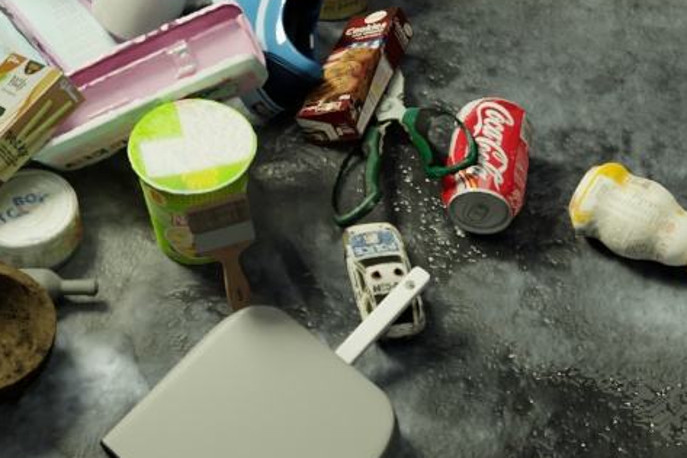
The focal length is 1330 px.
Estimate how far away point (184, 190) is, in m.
1.005
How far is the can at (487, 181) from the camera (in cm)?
108.5
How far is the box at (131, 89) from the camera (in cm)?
109.6
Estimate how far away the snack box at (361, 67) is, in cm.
117.2
